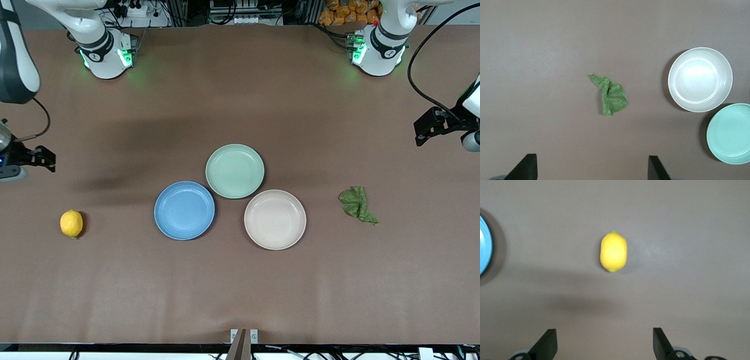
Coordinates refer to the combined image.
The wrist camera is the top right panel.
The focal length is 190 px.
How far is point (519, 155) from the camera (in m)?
0.619
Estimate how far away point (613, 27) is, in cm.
58.0
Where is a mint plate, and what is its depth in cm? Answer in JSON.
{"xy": [733, 133], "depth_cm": 60.9}
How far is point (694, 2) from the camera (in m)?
0.574
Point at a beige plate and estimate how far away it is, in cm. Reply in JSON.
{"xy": [700, 79], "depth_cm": 59.0}
